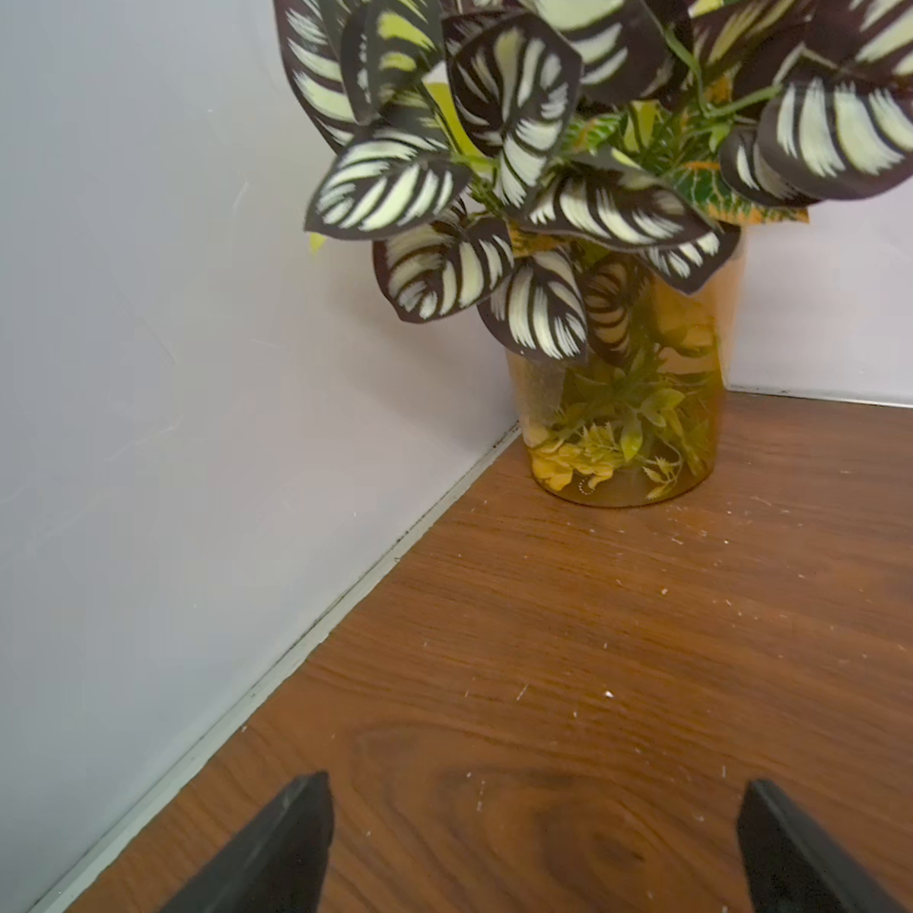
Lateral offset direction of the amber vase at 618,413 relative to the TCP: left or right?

Right

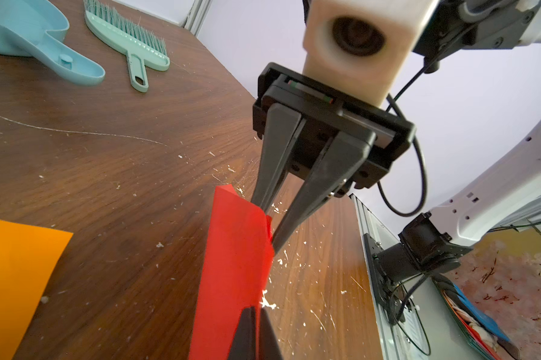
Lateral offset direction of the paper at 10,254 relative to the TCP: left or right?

Left

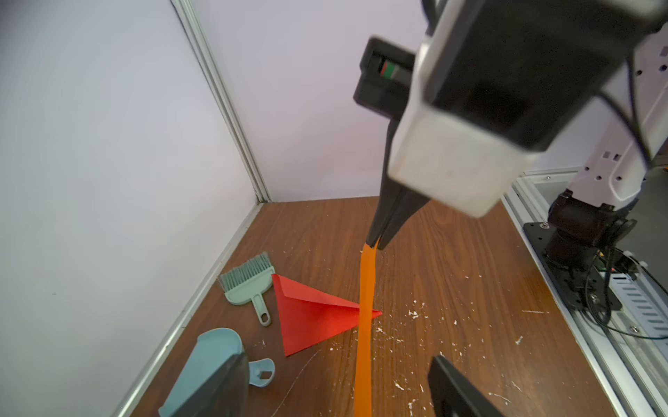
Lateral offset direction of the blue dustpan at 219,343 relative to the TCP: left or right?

Left

